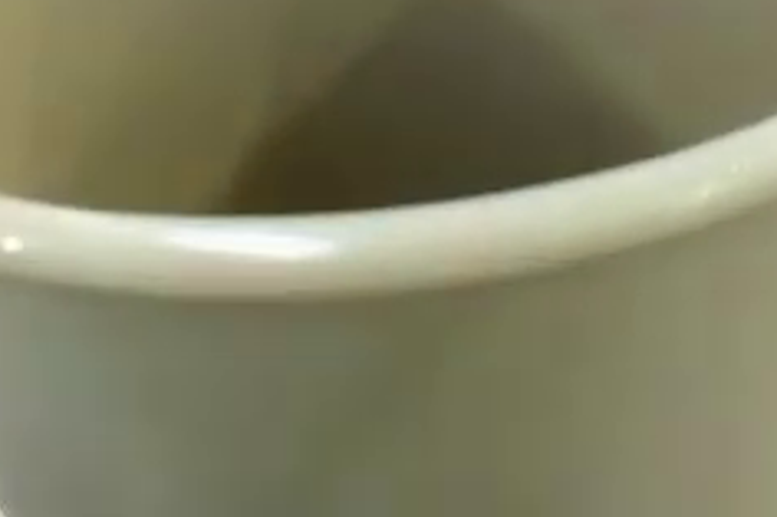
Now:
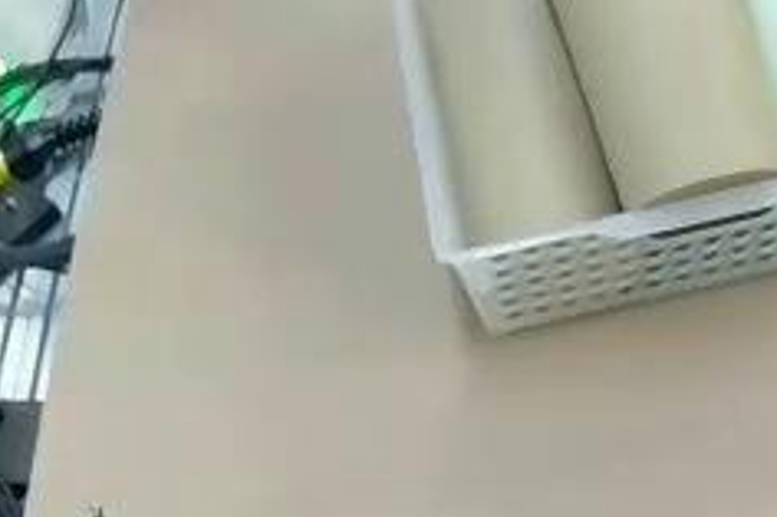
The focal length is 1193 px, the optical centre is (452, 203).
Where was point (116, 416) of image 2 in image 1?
out of view
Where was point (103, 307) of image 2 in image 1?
out of view
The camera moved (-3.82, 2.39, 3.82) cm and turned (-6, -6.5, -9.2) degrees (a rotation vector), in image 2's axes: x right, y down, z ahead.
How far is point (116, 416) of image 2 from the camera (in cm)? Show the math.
Match in image 1: out of view, so can't triangulate
Depth ≈ 50.2 cm
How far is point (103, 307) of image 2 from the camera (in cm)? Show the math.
Match in image 1: out of view, so can't triangulate
Depth ≈ 54.8 cm
